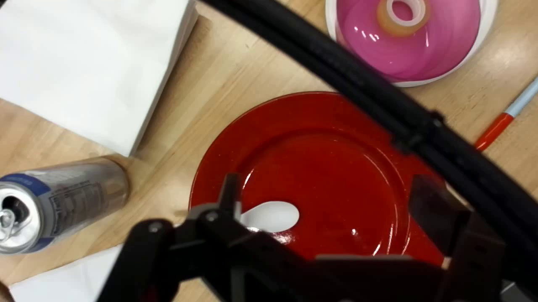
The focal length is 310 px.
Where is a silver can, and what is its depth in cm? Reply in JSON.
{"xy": [84, 197], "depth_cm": 26.9}
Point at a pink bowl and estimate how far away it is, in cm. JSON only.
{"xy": [370, 46], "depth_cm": 30.2}
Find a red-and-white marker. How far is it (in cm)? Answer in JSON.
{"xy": [498, 128], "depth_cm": 31.2}
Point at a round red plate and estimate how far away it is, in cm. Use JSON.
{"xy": [319, 163], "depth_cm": 32.4}
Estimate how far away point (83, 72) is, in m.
0.307
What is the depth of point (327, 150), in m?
0.322
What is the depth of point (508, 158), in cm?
32.1
